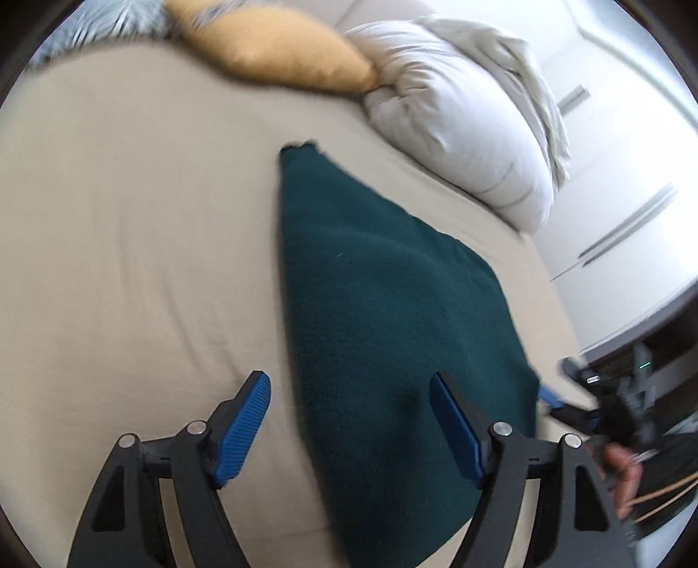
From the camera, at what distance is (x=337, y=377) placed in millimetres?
120

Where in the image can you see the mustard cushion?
(279, 53)

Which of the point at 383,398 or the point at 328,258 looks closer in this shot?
the point at 383,398

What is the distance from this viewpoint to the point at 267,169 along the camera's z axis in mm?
186

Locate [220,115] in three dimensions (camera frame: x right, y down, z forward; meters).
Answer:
(-0.122, -0.176, 0.186)

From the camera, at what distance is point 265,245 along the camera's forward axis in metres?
0.153

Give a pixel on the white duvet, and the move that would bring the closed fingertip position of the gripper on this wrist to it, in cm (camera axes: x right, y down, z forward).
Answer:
(458, 131), offset (17.0, -29.8, 19.9)

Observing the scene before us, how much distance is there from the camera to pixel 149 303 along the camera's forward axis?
9.7 centimetres

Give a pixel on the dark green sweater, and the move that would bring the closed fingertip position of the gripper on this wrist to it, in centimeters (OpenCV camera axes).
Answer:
(384, 315), offset (1.8, -2.7, 0.7)

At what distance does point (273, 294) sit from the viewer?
141 mm

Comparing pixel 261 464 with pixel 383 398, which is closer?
pixel 261 464

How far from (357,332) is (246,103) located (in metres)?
0.277

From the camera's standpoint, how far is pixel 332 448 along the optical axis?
109 millimetres

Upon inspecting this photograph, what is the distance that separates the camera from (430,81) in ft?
0.947

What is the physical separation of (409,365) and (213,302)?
103mm

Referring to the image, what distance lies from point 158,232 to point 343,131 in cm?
29.3

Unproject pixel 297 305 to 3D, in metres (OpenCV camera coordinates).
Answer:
(-0.027, 0.002, 0.138)

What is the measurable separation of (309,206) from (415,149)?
312 mm

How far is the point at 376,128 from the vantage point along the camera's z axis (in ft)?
1.320

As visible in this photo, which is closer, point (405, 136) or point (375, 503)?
point (375, 503)
